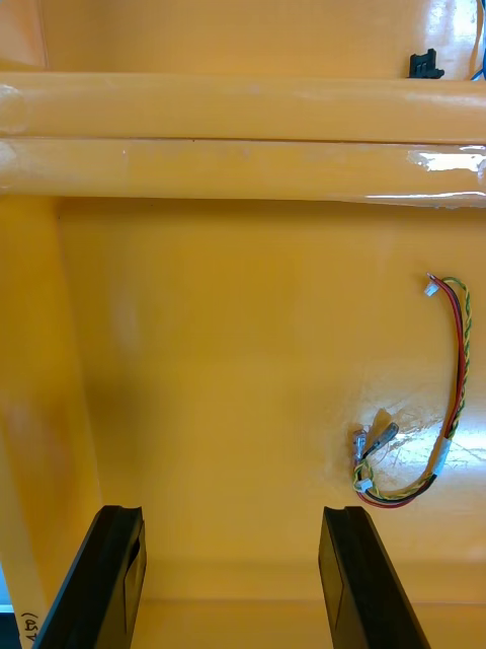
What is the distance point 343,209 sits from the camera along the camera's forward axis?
175 mm

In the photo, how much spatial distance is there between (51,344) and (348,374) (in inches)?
5.72

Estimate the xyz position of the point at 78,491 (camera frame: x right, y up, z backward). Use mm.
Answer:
(-84, -90, -215)

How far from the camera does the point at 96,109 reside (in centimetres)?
10.3

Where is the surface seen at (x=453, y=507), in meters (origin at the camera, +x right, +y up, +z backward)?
(0.133, -0.112, -0.241)

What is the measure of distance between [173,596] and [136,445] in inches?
5.13

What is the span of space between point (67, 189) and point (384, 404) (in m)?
0.182

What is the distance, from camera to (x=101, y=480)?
0.766 feet

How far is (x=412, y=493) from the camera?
0.775 feet

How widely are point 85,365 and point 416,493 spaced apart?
203 millimetres

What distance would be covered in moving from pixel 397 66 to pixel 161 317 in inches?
5.70

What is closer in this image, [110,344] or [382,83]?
[382,83]

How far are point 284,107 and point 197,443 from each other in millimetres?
174

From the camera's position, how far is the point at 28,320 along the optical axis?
161mm

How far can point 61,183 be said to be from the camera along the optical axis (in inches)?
4.31

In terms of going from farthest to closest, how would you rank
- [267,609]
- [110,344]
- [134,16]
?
[267,609]
[110,344]
[134,16]

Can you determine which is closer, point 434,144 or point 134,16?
point 434,144

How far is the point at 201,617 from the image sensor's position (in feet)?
0.873

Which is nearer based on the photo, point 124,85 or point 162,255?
point 124,85

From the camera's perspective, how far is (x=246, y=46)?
0.500 feet

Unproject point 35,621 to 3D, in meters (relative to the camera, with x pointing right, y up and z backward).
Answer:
(-0.097, -0.145, -0.193)

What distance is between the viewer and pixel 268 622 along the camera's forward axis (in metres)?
0.264

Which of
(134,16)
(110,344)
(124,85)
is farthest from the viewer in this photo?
(110,344)
